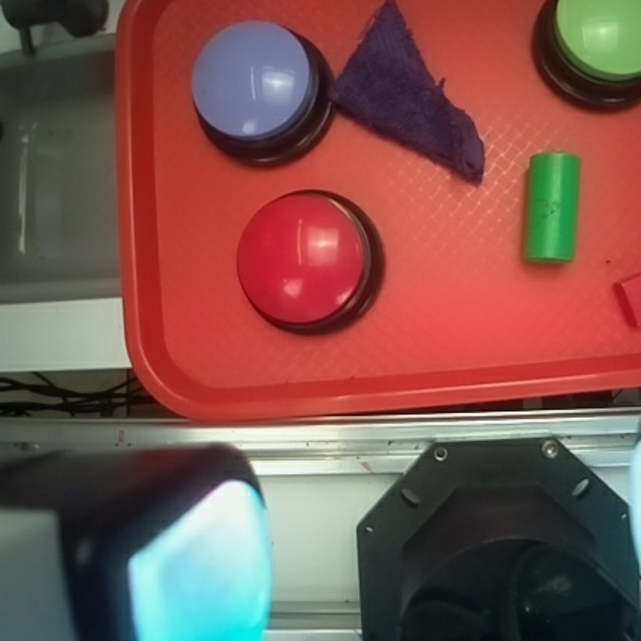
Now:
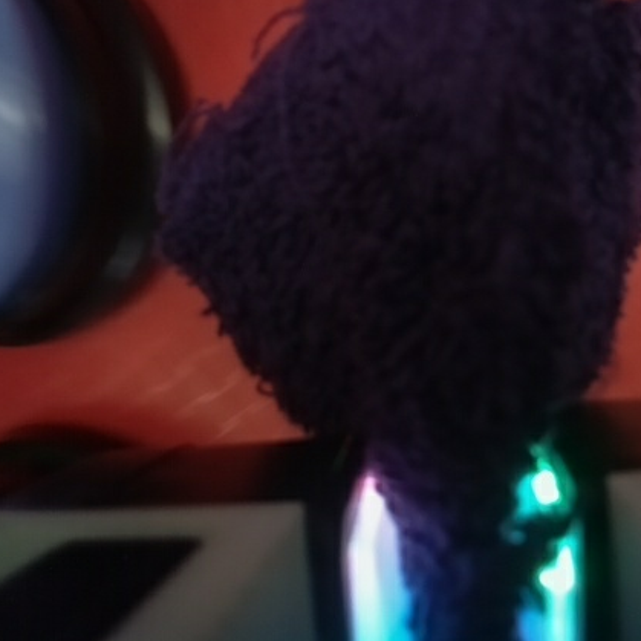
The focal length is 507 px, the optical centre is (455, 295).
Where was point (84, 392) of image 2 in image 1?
[311, 184]
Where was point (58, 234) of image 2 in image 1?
[310, 114]
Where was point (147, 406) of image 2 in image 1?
[334, 182]
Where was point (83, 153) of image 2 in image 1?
[316, 89]
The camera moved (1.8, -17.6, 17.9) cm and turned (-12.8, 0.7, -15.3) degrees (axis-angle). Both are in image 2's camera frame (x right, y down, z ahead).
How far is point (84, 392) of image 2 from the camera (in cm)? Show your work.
Same point in image 1: (311, 184)
Lens distortion: too large to triangulate
Depth ≈ 10.4 cm
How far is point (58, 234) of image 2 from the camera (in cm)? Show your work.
Same point in image 1: (310, 114)
Lens distortion: too large to triangulate
Depth ≈ 8.1 cm
